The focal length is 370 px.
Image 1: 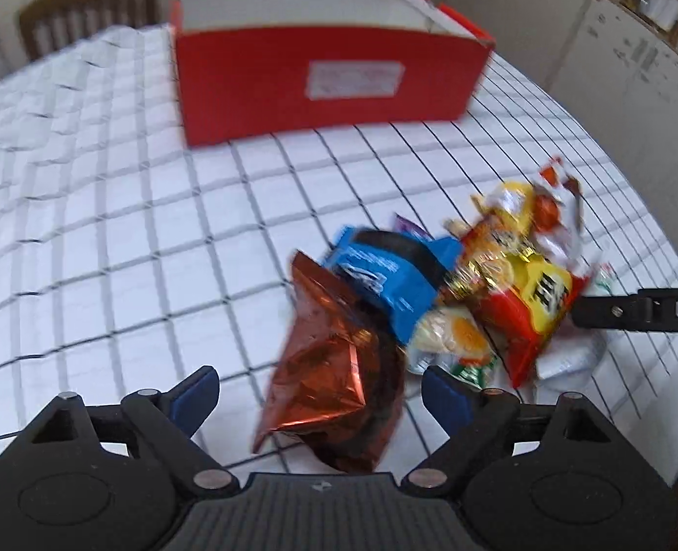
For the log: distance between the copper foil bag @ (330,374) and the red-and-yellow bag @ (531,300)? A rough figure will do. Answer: Roughly 118mm.
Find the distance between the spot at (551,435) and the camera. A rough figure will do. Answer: Roughly 70mm.
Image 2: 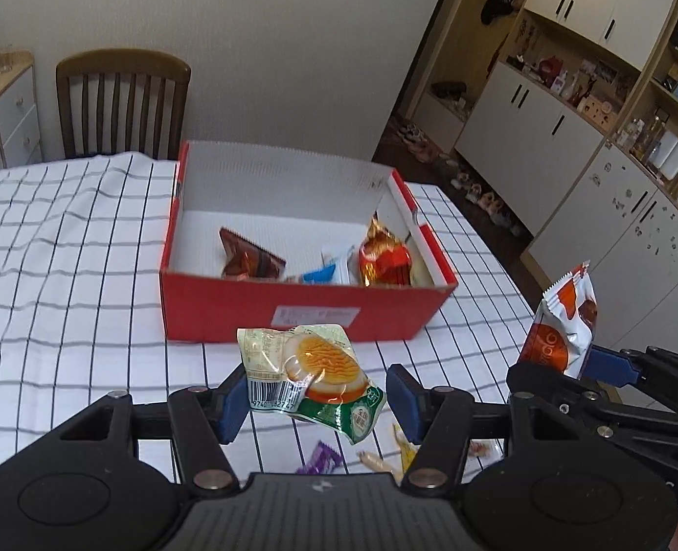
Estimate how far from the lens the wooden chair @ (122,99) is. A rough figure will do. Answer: Roughly 880mm.
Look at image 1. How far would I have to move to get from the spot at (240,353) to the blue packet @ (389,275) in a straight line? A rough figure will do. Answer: Roughly 92mm.
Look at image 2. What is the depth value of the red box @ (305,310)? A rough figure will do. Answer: Roughly 321mm.
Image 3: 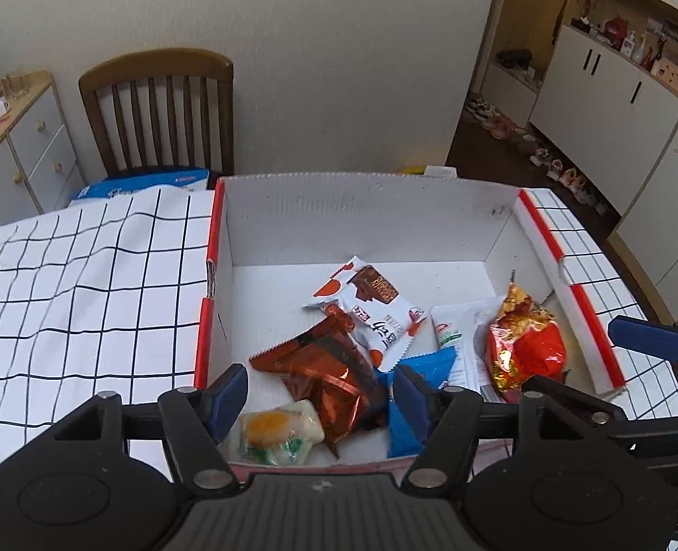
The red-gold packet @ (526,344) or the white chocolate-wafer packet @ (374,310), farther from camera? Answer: The white chocolate-wafer packet.
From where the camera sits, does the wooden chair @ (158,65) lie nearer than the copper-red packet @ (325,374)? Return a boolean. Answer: False
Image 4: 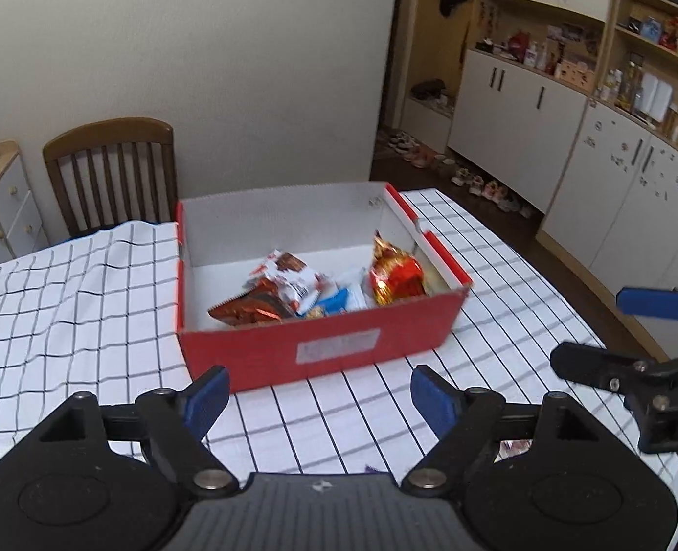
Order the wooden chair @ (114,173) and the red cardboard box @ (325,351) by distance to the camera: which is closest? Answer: The red cardboard box.
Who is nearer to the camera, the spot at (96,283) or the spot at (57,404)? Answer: The spot at (57,404).
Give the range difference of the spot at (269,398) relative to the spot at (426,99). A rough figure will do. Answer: Roughly -2336mm.
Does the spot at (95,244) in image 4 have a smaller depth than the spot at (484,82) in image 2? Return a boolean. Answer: True
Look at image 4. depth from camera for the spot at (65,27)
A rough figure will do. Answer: Roughly 609mm.
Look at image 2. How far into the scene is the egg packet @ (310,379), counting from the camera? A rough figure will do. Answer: Roughly 127mm.
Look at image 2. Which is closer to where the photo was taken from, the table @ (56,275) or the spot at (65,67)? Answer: The table @ (56,275).
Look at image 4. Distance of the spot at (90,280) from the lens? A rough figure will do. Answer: Roughly 407mm.
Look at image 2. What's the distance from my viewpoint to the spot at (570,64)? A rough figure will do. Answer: Roughly 1809mm.
